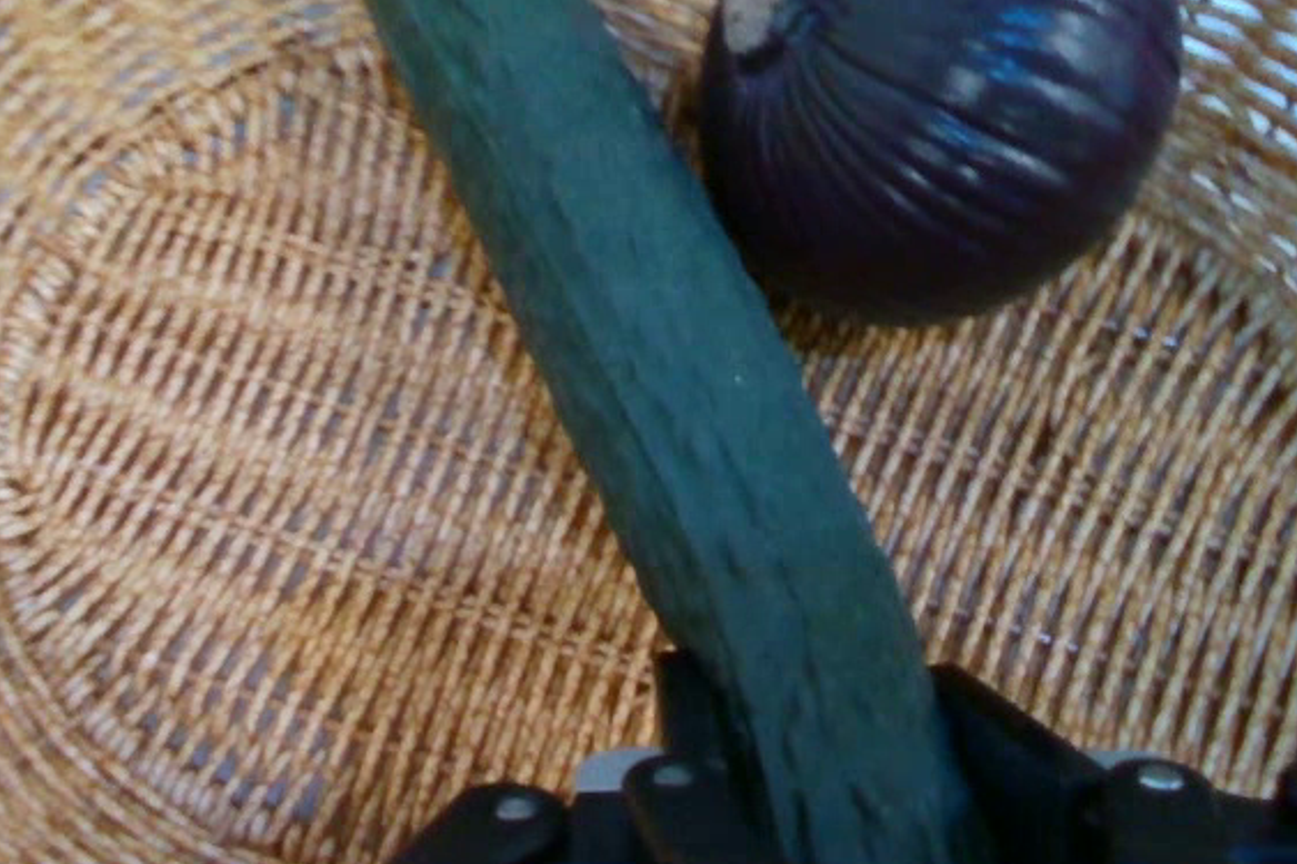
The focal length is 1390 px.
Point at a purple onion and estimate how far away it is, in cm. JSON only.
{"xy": [954, 111], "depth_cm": 21.0}
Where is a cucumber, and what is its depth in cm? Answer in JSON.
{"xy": [678, 404], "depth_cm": 18.2}
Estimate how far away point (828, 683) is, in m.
0.17
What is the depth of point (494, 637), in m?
0.25
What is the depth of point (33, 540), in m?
0.26
